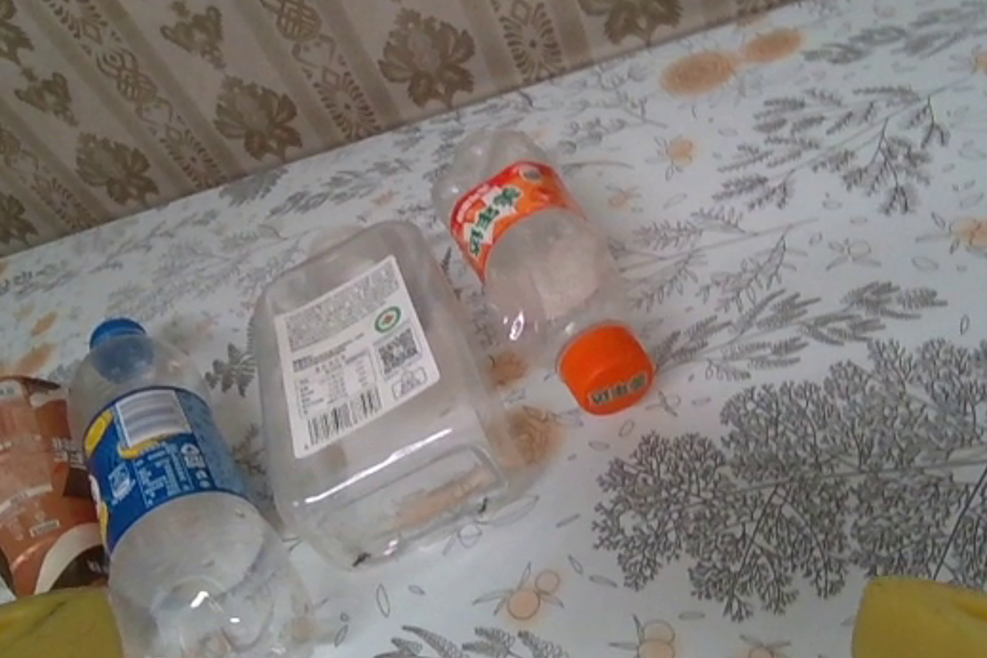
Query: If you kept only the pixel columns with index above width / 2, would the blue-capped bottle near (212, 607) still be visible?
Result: no
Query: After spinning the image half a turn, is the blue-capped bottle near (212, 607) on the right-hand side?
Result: yes
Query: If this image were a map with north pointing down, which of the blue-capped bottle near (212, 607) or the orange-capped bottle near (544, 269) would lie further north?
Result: the blue-capped bottle
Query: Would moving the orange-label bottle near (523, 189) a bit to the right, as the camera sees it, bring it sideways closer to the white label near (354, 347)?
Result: no
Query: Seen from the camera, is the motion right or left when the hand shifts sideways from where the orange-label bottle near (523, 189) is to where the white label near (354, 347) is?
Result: left
